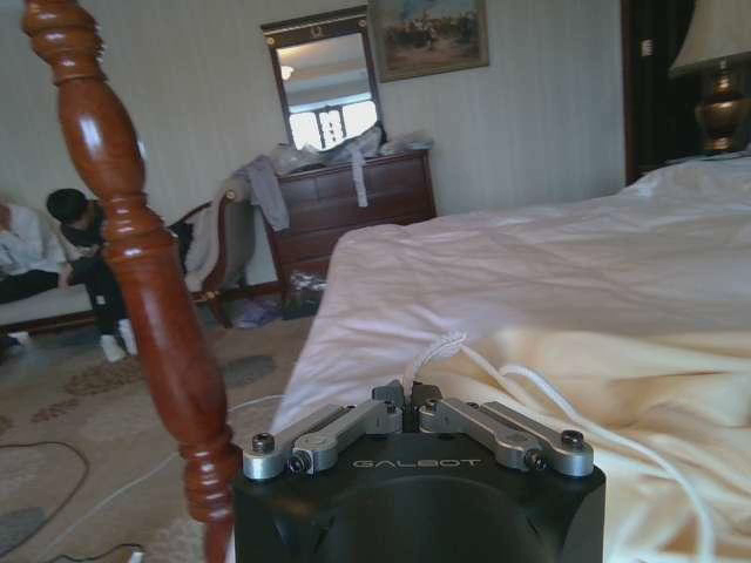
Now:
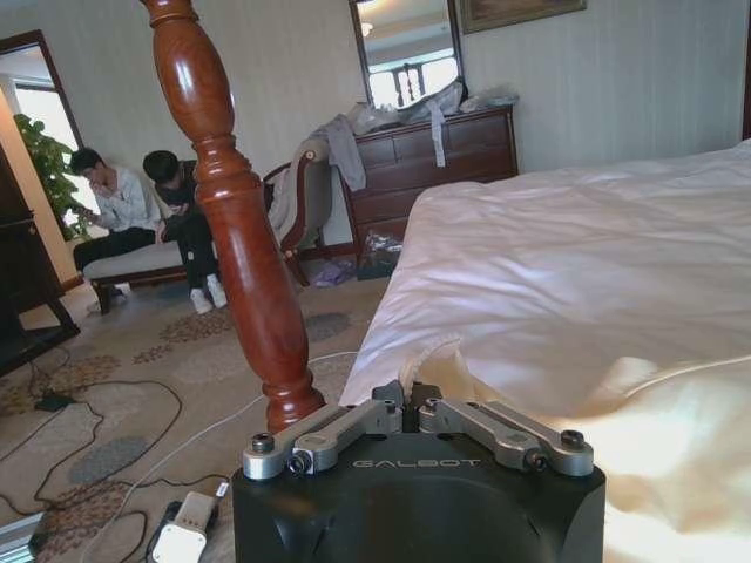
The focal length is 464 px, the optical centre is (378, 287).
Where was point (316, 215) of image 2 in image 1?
[238, 254]
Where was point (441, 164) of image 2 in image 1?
[363, 204]
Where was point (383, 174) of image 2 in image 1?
[306, 213]
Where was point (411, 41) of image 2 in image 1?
[330, 84]
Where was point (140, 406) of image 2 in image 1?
[37, 471]
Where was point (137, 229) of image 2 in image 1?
[38, 272]
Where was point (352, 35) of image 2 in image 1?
[272, 78]
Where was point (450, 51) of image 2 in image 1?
[368, 95]
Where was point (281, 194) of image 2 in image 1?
[200, 234]
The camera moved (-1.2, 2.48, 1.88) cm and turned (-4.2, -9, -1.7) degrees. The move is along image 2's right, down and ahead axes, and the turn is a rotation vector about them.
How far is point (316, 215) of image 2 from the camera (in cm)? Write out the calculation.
Same point in image 1: (238, 254)
Lens distortion: small
With the camera's turn undone = (238, 254) rotated by (4.2, 9, 1.7) degrees = (315, 218)
Parallax in y = 218 - 215 = 3 px, too small to triangulate
Depth by eye ≈ 317.7 cm
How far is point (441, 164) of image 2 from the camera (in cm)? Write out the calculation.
Same point in image 1: (363, 204)
Lens distortion: small
With the camera's turn undone = (363, 204) rotated by (4.2, 9, 1.7) degrees = (440, 168)
Parallax in y = 168 - 164 = 4 px, too small to triangulate
Depth by eye ≈ 296.4 cm
